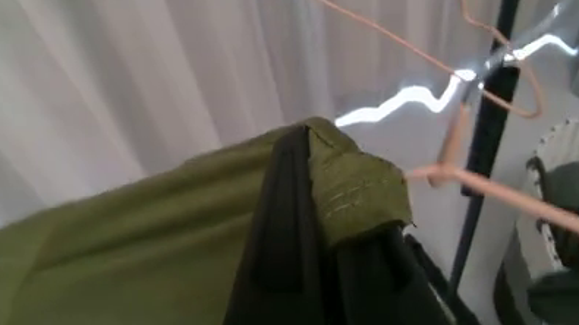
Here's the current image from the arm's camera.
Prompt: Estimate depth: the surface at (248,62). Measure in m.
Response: Maybe 1.28 metres.

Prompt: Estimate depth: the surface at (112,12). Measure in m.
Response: Maybe 1.05 metres.

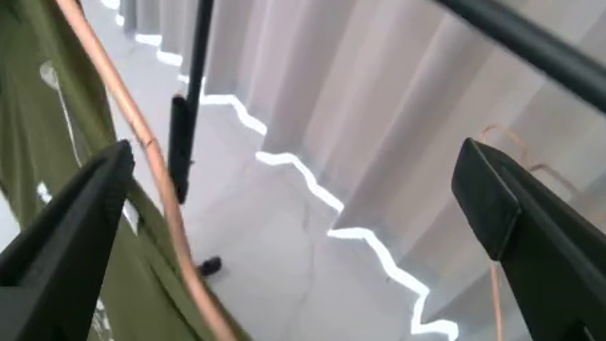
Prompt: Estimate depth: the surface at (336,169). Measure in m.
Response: Maybe 1.49 metres.

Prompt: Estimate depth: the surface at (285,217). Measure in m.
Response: Maybe 1.47 metres.

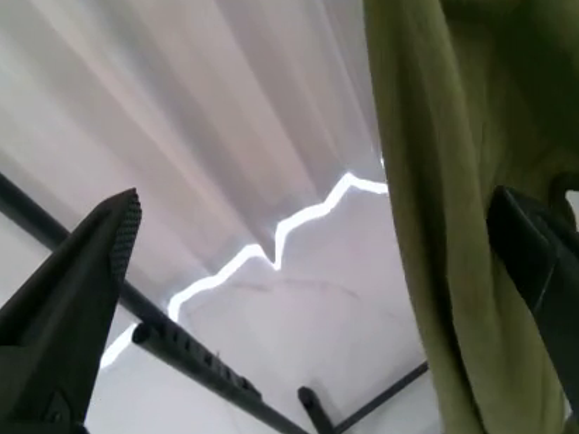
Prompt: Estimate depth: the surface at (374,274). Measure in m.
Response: Maybe 1.21 metres.

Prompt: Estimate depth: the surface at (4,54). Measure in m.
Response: Maybe 0.80 metres.

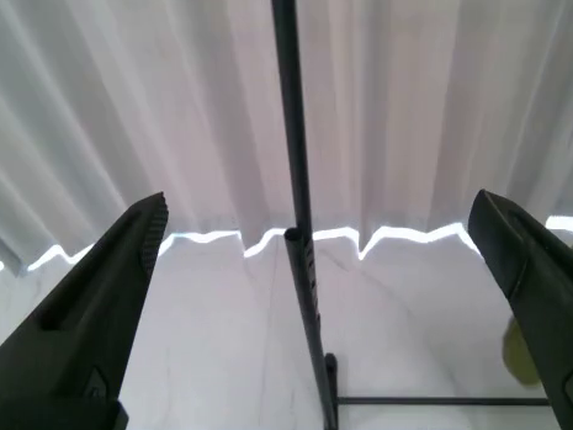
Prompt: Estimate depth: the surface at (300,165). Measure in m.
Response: Maybe 0.35 metres.

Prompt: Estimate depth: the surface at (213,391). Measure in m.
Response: Maybe 1.08 metres.

